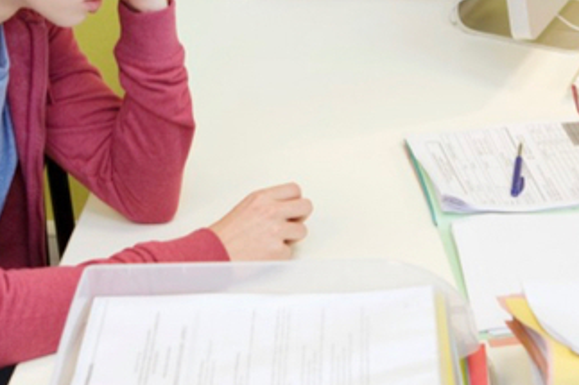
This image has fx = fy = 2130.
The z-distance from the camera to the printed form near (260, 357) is 169 cm.
